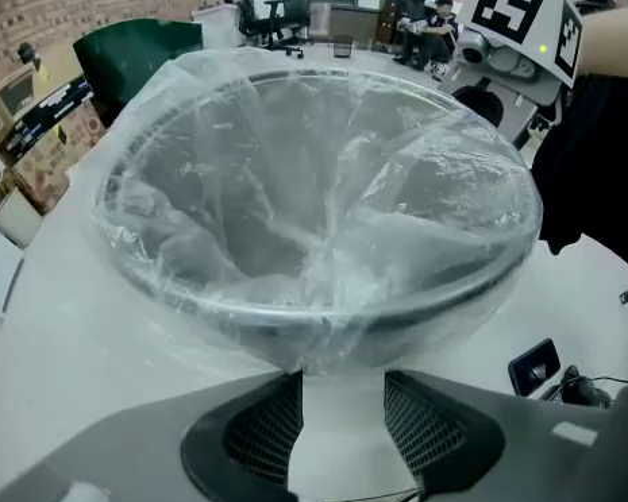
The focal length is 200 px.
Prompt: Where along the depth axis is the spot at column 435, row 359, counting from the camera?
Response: Approx. 28.3 cm.

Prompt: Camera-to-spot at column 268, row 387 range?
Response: Approx. 6.5 cm.

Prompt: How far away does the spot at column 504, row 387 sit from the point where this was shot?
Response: Approx. 23.0 cm.

